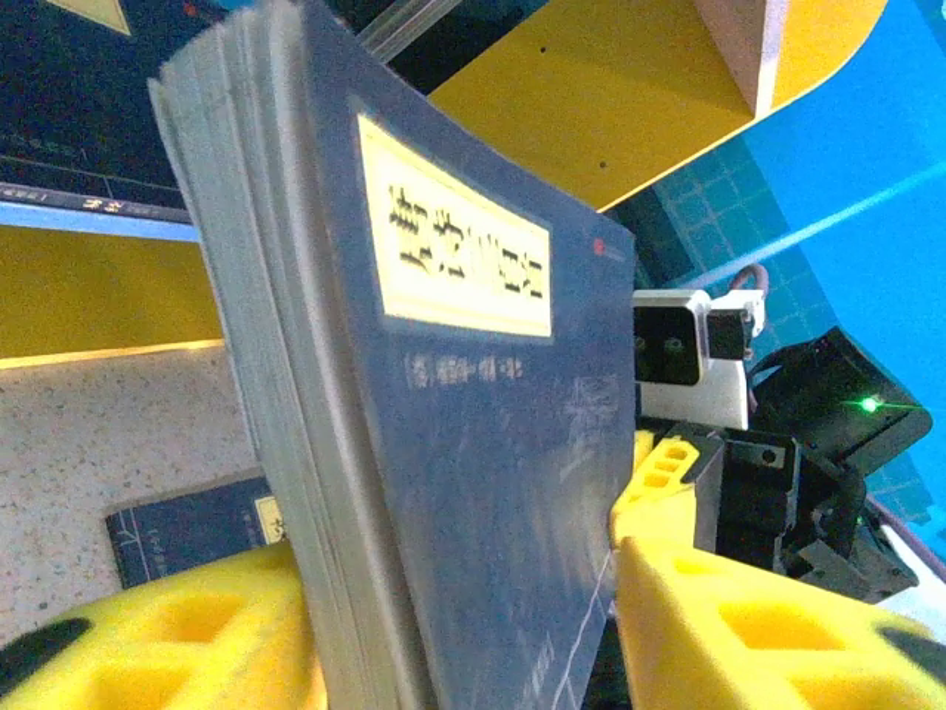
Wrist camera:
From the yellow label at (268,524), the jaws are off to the right as seen in the photo.
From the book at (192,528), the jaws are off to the right as seen in the photo.
